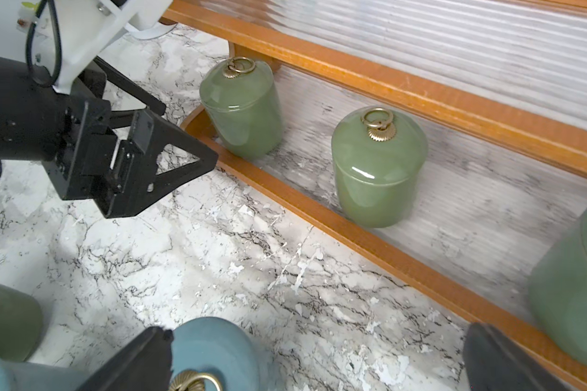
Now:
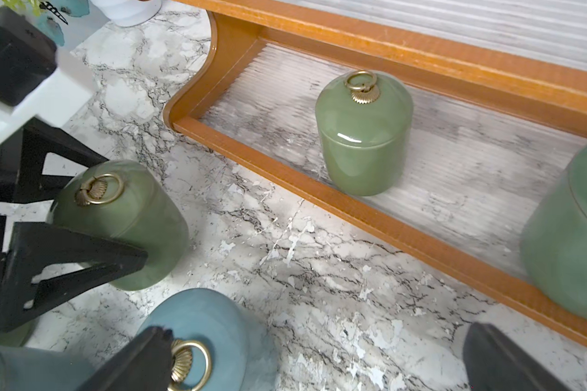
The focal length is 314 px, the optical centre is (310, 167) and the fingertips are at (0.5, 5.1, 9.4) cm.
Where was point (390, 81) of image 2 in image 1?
[405, 120]
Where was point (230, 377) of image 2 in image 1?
out of view
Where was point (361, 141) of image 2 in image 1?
[375, 177]
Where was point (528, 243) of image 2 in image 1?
[536, 287]
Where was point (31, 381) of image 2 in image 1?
out of view
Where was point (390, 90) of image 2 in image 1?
[406, 128]
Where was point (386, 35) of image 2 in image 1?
[408, 84]
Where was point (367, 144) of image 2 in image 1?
[381, 181]
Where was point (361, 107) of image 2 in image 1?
[377, 144]
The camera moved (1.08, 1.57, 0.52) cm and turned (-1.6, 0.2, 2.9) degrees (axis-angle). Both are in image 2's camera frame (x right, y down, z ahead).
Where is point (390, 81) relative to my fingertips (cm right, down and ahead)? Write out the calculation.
Match in image 1: (405, 120)
Lens distortion: small, but non-square pixels can throw off triangulation
Depth ≈ 23.4 cm
Right of the camera ≈ 6.0 cm
Down from the camera ≈ -5.9 cm
From the fingertips = (right, down, depth) - fingertips = (6.0, -5.9, 23.4) - (0.5, 5.1, 9.4) = (5.5, -11.0, 14.0) cm
Between the fingers? no
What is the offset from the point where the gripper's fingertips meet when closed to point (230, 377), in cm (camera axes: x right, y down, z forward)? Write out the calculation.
Match in image 1: out of view, so can't triangulate
Depth ≈ 16.6 cm
Right of the camera ≈ -4.2 cm
Down from the camera ≈ 10.4 cm
From the fingertips = (right, down, depth) - fingertips = (-4.2, 10.4, 16.6) - (0.5, 5.1, 9.4) = (-4.7, 5.3, 7.2) cm
Between the fingers? no
